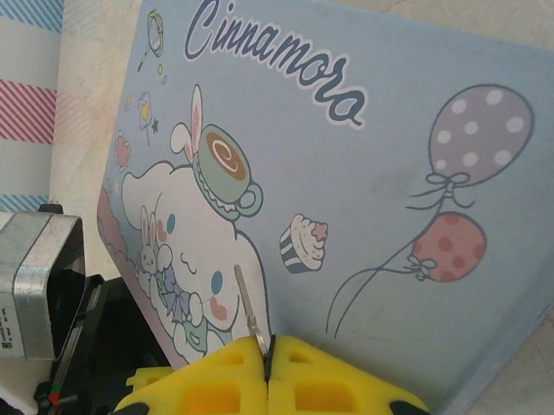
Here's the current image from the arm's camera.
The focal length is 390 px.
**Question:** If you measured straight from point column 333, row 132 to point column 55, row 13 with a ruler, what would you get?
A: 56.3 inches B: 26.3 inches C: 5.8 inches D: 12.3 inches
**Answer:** B

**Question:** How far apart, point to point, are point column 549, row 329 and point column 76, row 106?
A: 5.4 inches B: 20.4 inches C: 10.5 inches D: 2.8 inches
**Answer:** B

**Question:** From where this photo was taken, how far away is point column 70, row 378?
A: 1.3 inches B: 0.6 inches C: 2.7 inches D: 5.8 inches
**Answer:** D

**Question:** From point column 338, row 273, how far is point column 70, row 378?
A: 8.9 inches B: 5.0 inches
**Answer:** B

